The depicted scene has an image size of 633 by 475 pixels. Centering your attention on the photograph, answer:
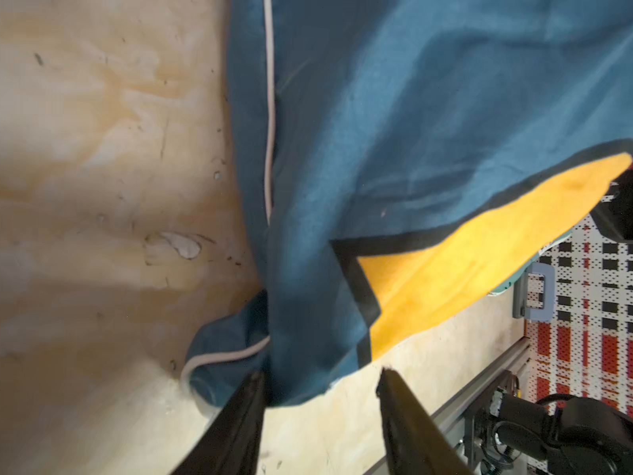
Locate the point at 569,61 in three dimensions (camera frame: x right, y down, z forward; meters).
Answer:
(0.079, -0.052, 0.082)

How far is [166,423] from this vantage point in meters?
0.11

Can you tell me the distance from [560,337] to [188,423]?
757mm

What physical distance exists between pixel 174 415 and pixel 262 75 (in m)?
0.14

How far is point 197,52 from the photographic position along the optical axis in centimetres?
11.3

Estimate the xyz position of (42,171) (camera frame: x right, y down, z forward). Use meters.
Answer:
(-0.087, -0.020, 0.084)

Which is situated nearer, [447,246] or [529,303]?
[447,246]

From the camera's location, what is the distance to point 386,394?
8.1 cm

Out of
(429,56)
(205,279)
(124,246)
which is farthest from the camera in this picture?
(205,279)

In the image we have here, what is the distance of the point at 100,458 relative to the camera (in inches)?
3.91

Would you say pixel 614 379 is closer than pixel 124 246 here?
No

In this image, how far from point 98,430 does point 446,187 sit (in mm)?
144

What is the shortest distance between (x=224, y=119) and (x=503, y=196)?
0.12m

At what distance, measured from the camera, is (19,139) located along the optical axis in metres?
0.08

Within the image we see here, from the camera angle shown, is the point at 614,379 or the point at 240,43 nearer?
the point at 240,43

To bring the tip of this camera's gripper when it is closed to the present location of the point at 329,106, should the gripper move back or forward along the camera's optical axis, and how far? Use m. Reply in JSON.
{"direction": "back", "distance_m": 0.020}

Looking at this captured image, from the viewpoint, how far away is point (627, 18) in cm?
8.4

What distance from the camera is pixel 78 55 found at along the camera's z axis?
89mm

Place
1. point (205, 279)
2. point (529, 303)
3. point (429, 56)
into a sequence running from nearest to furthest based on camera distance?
point (429, 56)
point (205, 279)
point (529, 303)

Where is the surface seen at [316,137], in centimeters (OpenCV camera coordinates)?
(0.0, -2.7, 7.6)

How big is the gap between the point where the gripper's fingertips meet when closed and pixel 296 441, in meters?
0.10

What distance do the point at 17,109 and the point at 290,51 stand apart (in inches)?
3.50

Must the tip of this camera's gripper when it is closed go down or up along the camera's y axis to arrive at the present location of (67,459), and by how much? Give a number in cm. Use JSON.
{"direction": "down", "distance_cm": 2.3}

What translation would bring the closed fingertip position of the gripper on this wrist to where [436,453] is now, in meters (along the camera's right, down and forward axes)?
(0.026, -0.004, -0.036)

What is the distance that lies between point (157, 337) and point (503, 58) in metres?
0.15

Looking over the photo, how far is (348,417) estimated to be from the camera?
19.9cm

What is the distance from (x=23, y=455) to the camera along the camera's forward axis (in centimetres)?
8.6
